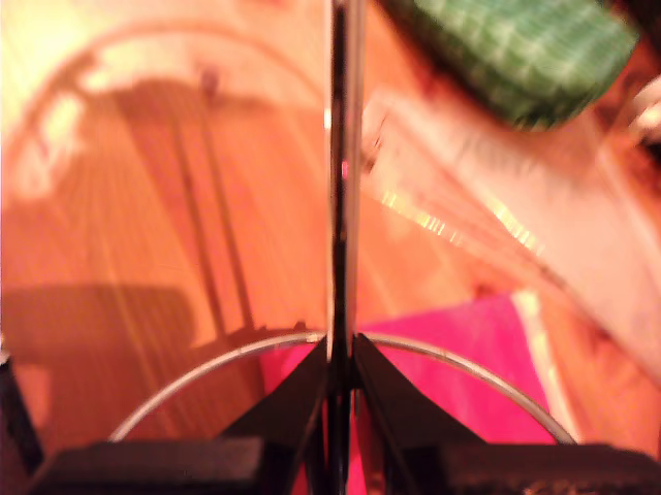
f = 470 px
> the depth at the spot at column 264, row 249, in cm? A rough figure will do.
about 26 centimetres
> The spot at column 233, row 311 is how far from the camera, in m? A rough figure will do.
about 0.24 metres
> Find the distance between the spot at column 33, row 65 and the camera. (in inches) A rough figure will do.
about 10 inches
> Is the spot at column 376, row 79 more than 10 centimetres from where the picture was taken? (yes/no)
yes
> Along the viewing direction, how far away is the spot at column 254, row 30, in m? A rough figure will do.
about 0.31 metres
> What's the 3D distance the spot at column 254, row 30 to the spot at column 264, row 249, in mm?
about 151 millimetres
